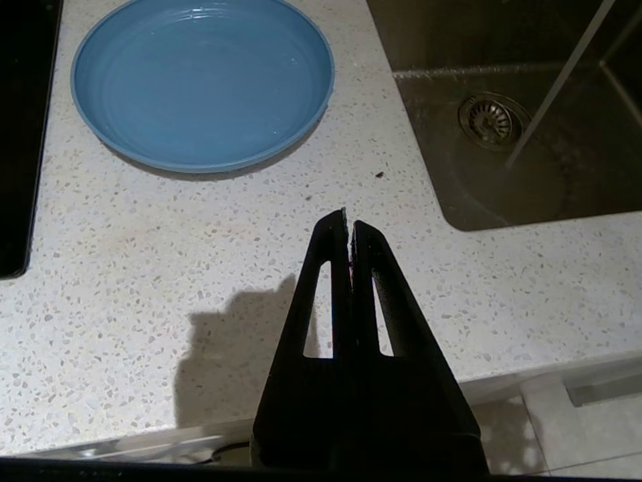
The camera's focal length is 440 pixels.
distance camera the pale blue plate near (202,81)
Roughly is fine.
Answer: 362 mm.
If you stretched a string from the pale blue plate near (202,81) straight to the spot at (120,278), how long would it be? Roughly is fine.
Answer: 182 mm.
Compute the depth of the spot at (508,74) in camera coordinates. Roughly is fine.
Answer: 731 mm.
What's farther from the viewpoint: the spot at (296,44) or the spot at (212,329)?
Answer: The spot at (296,44).
Would the spot at (29,374) be farther from the viewpoint than the spot at (63,198)?
Answer: No.
1000 mm: is the spot at (616,171) farther than that from the camera?
Answer: No.
